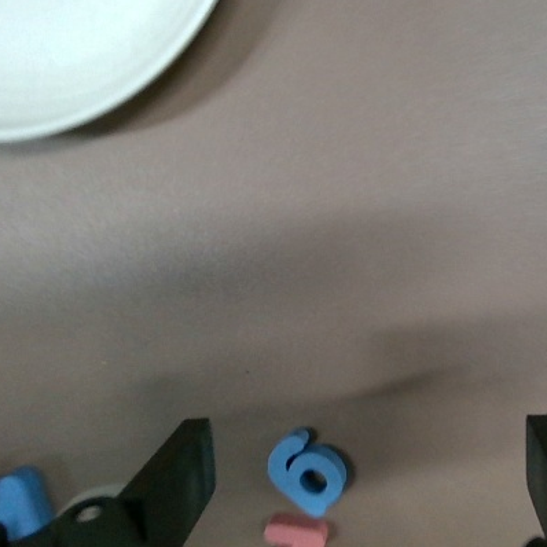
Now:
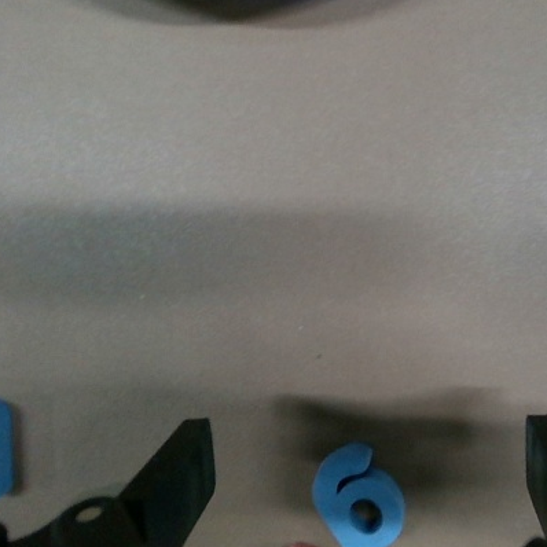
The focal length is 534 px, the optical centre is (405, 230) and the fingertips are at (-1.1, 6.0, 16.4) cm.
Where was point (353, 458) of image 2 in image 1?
[293, 441]
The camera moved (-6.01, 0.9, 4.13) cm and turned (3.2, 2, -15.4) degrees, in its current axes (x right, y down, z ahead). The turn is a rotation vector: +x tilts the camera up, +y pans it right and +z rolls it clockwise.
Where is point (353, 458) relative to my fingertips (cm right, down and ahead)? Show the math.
In image 1: (293, 441)
Lens distortion: small
Corrected for the turn = (293, 441) rotated by (-3.2, -2, 15.4) degrees = (213, 437)
Parallax in x = 213 - 353 = -140 px
Pixels from centre = 213 - 405 = -192 px
Depth = (focal length · move right - pixels from centre · move ahead) / parallax = (534 · (-6.01) - (-192) · 4.13) / (-140) = (-3209.34 - (-792.96)) / (-140) = -2416.38 / (-140) = 17.3 cm
Right of the camera = (x - centre x) · depth / focal length = (353 - 405) · 17.3 / 534 = -1.7 cm
Down from the camera = (y - centre y) · depth / focal length = (458 - 230) · 17.3 / 534 = 7.4 cm
From the fingertips = (right, down, depth) - fingertips = (-1.7, 7.4, 17.3) - (-1.1, 6.0, 16.4) = (-0.6, 1.4, 0.9) cm
Is that point where the fingertips would close? maybe
